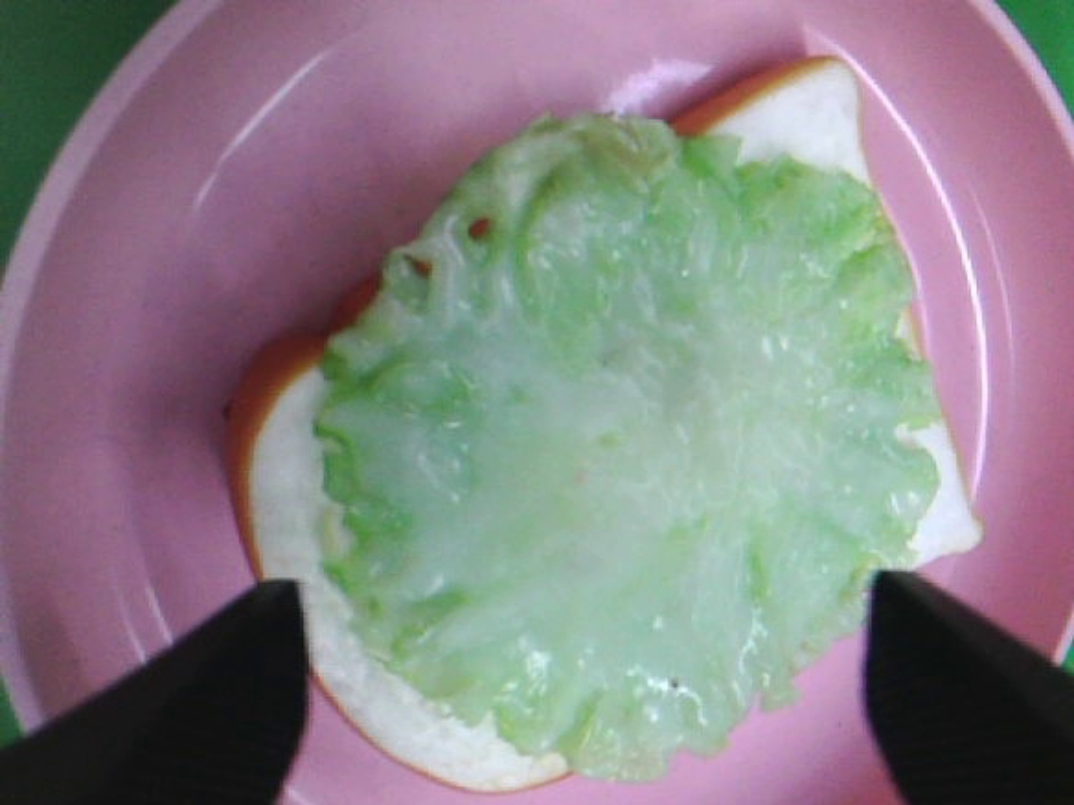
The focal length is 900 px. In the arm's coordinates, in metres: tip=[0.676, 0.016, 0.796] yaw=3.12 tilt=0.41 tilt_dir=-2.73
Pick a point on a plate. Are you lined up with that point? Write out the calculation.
Plate: at (260, 151)
Spot straight below the gripper: (512, 557)
Offset right in the image ≈ -0.034 m
Offset up in the image ≈ 0.063 m
Image right, in the arm's axes = (cos(yaw), sin(yaw)) = (cos(3.12), sin(3.12)) = (-1.000, 0.022)
Image up, in the arm's axes = (-sin(yaw), cos(yaw)) = (-0.022, -1.000)
Move = offset right × image right + offset up × image up = -0.034 × (-1.000, 0.022) + 0.063 × (-0.022, -1.000) = (0.033, -0.064) m
Goal = tip + move = (0.676, 0.016) + (0.033, -0.064) = (0.709, -0.048) m
Distance to move = √(0.033² + (-0.064)²) = 0.072 m
Lined up (within 0.02 m)? 0.072 ≥ 0.02, so no
